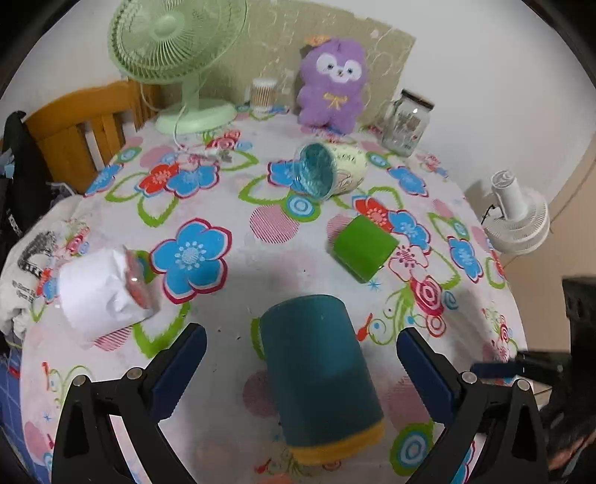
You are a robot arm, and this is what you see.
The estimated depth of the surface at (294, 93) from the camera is 429 mm.
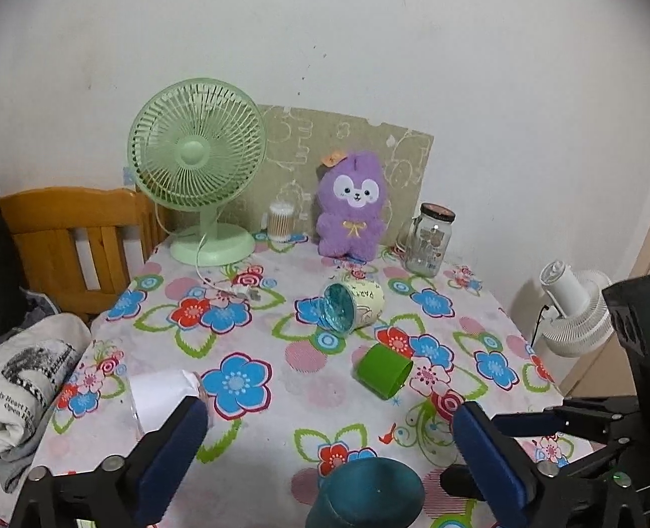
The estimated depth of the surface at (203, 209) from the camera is 483 mm.
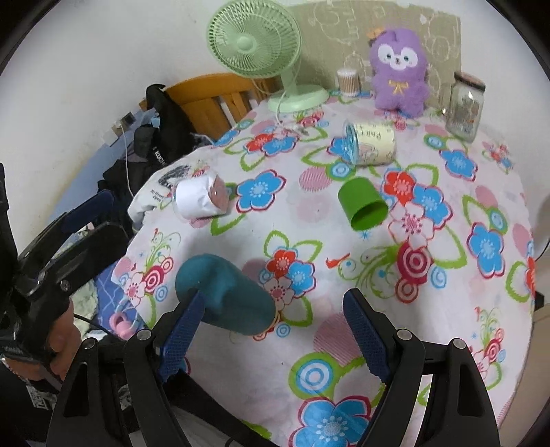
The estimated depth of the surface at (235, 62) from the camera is 350 mm.
